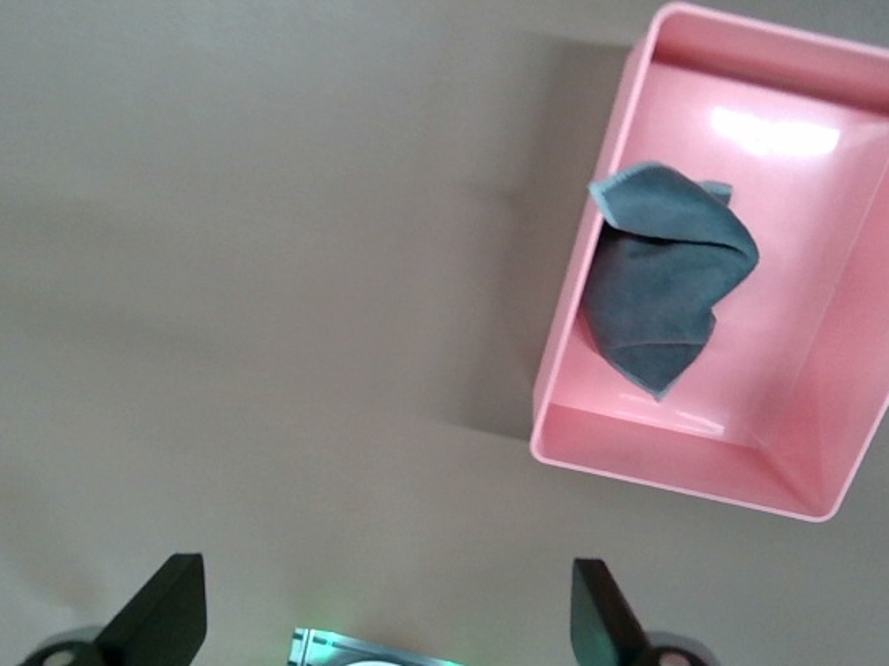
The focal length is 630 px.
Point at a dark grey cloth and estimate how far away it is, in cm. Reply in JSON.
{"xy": [673, 252], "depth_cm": 44.5}
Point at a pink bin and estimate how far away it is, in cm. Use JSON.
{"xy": [823, 131], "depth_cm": 48.2}
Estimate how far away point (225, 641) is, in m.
0.67
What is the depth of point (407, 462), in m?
0.59
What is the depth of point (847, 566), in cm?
59.6
